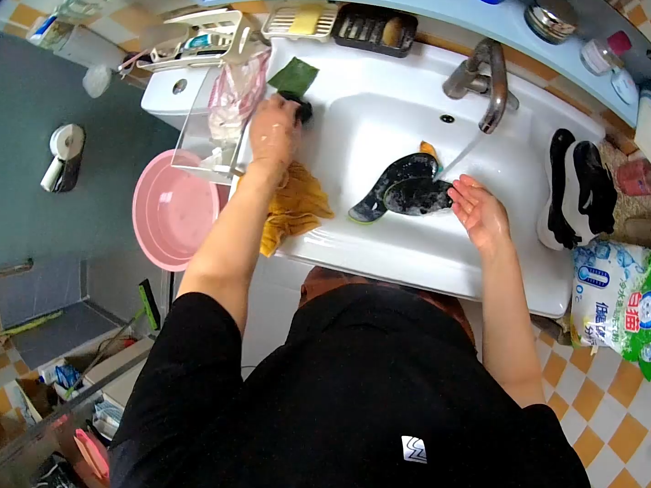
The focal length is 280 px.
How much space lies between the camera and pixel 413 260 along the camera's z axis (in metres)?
0.554

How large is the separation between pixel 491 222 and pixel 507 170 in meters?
0.273

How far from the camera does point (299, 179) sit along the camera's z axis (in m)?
0.527

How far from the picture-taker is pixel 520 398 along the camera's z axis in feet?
0.797

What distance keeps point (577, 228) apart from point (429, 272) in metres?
0.317

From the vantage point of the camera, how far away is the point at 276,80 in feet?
1.736

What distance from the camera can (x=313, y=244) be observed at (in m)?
0.557

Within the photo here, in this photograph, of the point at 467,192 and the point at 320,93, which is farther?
the point at 320,93

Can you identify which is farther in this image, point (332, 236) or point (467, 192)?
point (332, 236)

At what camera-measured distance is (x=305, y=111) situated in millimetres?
540

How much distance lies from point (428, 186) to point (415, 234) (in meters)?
0.129

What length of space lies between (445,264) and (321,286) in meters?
0.263

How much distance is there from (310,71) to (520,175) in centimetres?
52.4

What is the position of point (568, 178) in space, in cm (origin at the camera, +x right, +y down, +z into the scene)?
(47.8, -13.9, 39.1)

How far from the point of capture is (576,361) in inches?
31.49

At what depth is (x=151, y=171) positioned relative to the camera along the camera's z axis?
858 millimetres

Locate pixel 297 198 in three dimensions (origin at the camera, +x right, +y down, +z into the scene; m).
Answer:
(-0.055, -0.087, 0.540)

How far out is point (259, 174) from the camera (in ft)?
1.353

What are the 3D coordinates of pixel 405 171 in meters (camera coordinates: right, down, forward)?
(0.187, -0.173, 0.630)

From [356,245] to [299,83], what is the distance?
0.365 metres
